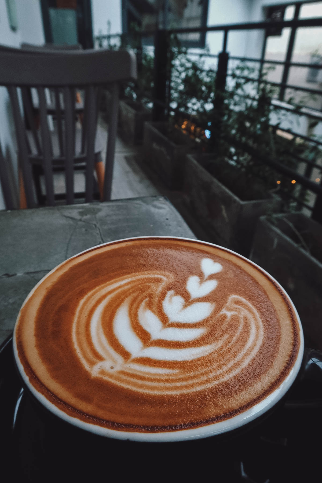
What's the range from the camera to the concrete planter box seen at (x=223, y=207) (millimeters)? Just the number.
1825

Estimate the distance between the camera and the chair slat seen at (x=22, y=146). (in millimeters) Just the number.
1190

distance from camera to the surface at (x=142, y=307) (millimeters)? Just the number.
504

How far apart are the concrete planter box seen at (x=223, y=207) and the chair slat seen at (x=22, y=146) in real space, point to point (millimeters)? Just the number.
910

